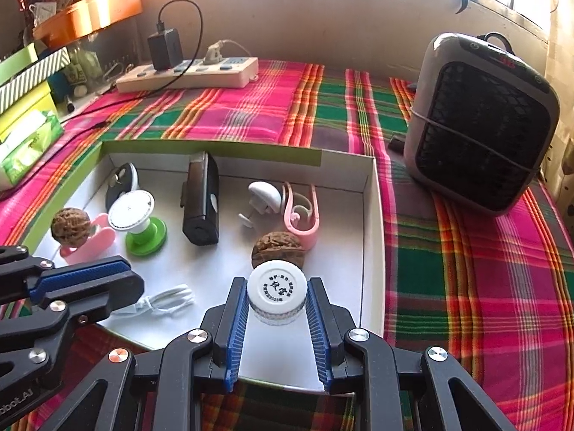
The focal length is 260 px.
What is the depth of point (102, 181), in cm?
21.3
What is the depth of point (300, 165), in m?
0.186
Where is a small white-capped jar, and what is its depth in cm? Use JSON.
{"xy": [276, 292], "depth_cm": 11.0}
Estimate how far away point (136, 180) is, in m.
0.182
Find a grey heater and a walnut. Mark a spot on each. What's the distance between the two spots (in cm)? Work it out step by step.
Grey heater: pixel (482, 125), depth ≈ 13.1 cm
Walnut: pixel (276, 247), depth ≈ 14.1 cm
Offset across the image ≈ 16.2 cm
Depth offset = 14.1 - 13.1 = 1.0 cm
Straight-line distance = √(offset across the image² + depth offset²) = √(16.2² + 1.0²) = 16.2 cm
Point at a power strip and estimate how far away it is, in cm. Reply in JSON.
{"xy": [191, 75], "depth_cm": 33.2}
